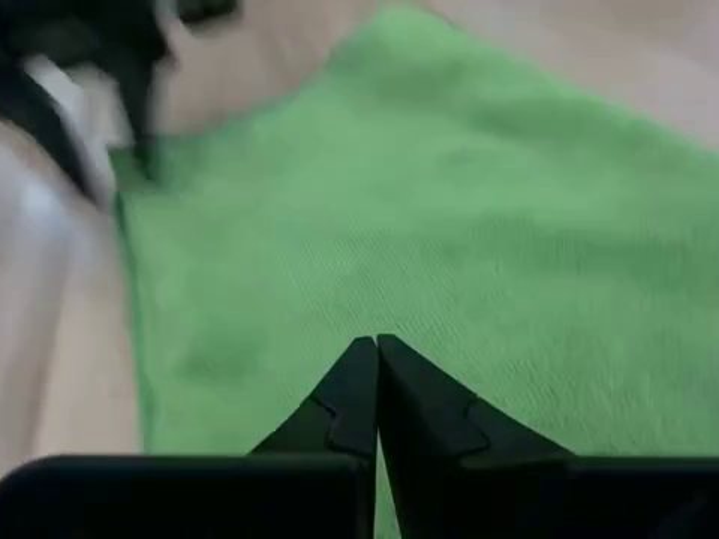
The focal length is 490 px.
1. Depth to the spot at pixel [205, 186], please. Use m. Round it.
0.24 m
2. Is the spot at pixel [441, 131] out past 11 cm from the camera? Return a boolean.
True
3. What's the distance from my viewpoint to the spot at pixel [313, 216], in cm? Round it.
20 cm
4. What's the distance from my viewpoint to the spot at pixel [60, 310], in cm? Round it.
21 cm
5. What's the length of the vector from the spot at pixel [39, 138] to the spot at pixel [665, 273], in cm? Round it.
25 cm
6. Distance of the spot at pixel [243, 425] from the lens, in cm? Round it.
15 cm
